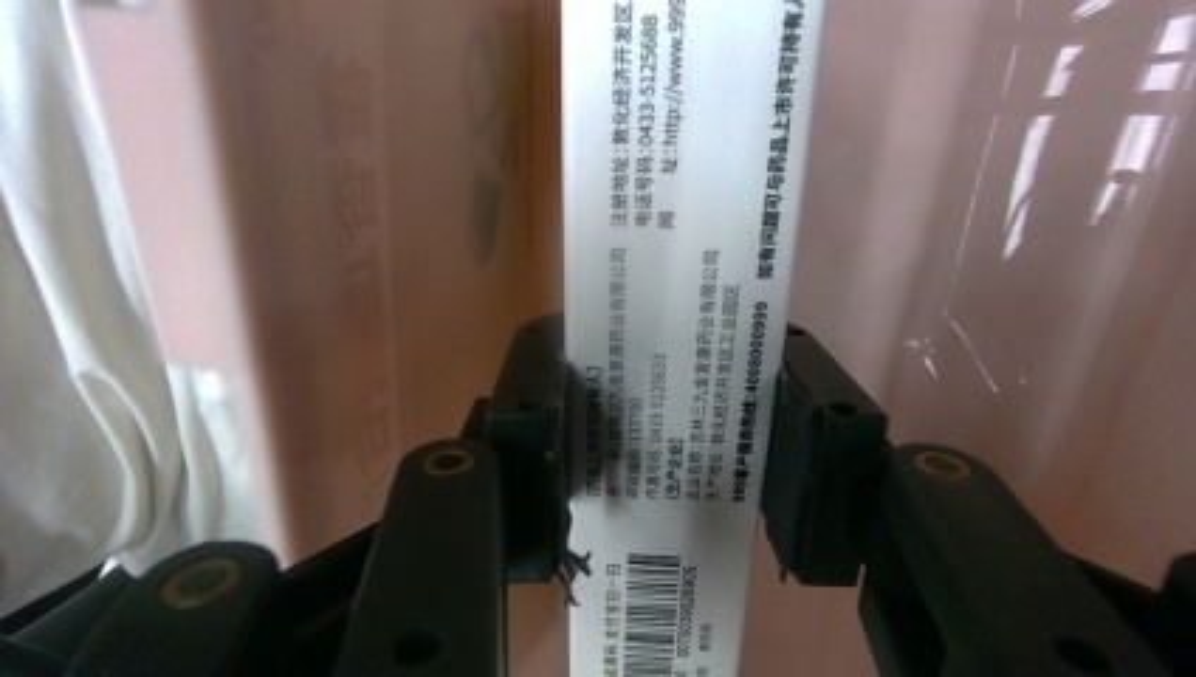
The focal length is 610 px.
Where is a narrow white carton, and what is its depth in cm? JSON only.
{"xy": [678, 212], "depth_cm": 7.9}
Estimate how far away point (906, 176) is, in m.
0.156
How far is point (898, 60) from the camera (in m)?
0.147
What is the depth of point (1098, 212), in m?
0.150
